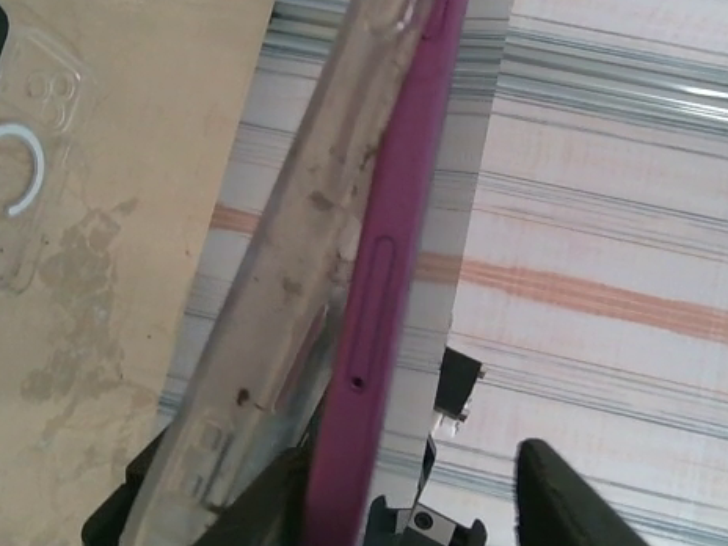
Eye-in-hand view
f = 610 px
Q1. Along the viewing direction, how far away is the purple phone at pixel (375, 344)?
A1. 85 mm

